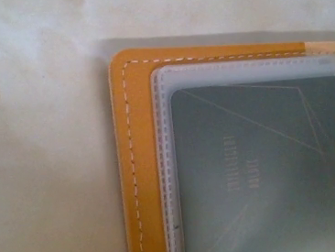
How much distance separates the camera from the credit card at [257, 173]? In millimetres, please. A rough figure will do. Leave out the unit.
Answer:
103
how far is the card holder at [133, 155] from the credit card at [257, 173] in real life
In millimetres, please. A rough figure will do. Leave out the unit.
Answer:
37
How far apart are point [250, 86] and point [217, 143] in real space, point to point? In millimetres, please. A rough figure will do. Leave out the unit.
Answer:
20
Range to the card holder at [133, 155]? In millimetres, please. A rough figure will do. Leave out the unit.
Answer:
90
Depth to point [152, 171], please. In millimetres, please. A rough figure will do. Leave out the unit.
Answer:
92
What depth does the camera see point [22, 238] at? In millimetres, please. A rough figure will do. Leave out the unit.
Answer:
81
Let me know the depth of point [250, 86]. In millimetres, please. A rough figure will do. Leave out the unit.
Answer:
104
Are the camera and point [43, 105] less than 200 mm apart? Write 1 for yes and 0 for no.
Answer:
1
